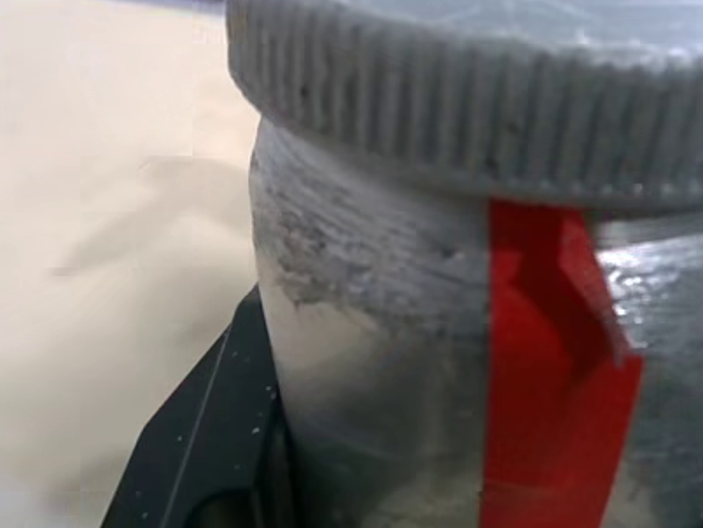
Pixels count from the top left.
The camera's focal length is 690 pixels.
(1) How far does the camera sit from the surface at x=282, y=516 (meters)?
Solution: 0.065 m
(2) Of the surface at x=97, y=226 and the surface at x=315, y=443, is the latter farther from the camera? (yes/no)
Solution: no
(3) The surface at x=282, y=516 is how far from the surface at x=266, y=485 (meters)?
Solution: 0.005 m
(4) Could you estimate how much farther the surface at x=186, y=219 is from the camera than the surface at x=355, y=509 (meters)?
Solution: 0.311 m
(5) In this image, which is closer: the surface at x=266, y=485 or the surface at x=135, y=263?
Solution: the surface at x=266, y=485
(6) how far is it the surface at x=186, y=219 to the surface at x=355, y=509
Report lengths in meters.
Solution: 0.326 m
